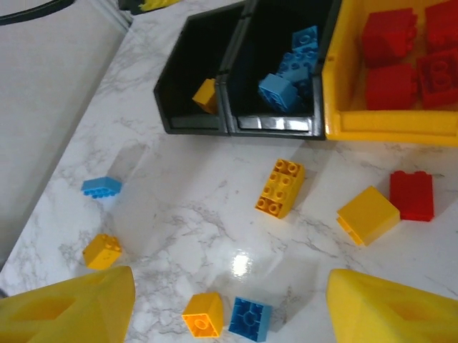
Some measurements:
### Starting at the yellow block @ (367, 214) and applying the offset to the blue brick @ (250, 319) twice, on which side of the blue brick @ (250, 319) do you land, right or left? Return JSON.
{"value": "left"}

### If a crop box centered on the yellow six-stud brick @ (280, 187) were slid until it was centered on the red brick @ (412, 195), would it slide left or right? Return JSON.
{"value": "right"}

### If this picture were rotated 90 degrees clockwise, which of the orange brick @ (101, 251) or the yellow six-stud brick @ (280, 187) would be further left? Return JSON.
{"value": "the orange brick"}

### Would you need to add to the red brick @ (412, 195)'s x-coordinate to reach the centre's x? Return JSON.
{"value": "no"}

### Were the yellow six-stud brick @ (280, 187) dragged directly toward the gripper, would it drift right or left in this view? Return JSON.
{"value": "left"}

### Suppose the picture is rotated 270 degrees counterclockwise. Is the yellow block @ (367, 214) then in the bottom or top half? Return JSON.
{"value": "bottom"}

